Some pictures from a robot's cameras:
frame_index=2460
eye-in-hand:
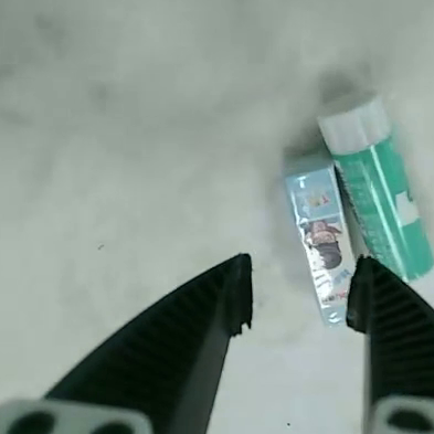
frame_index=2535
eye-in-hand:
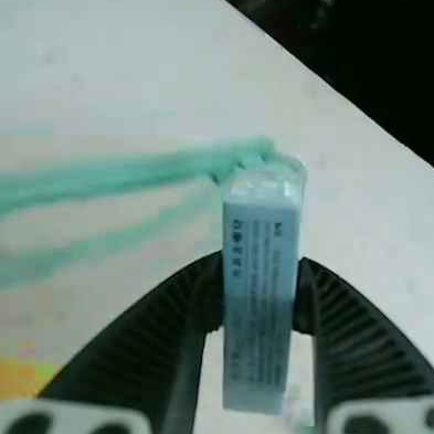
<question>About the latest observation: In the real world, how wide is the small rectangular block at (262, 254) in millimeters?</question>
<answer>18 mm</answer>
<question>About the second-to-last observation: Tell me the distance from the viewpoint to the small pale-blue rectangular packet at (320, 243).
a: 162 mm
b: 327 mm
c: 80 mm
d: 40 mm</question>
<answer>a</answer>
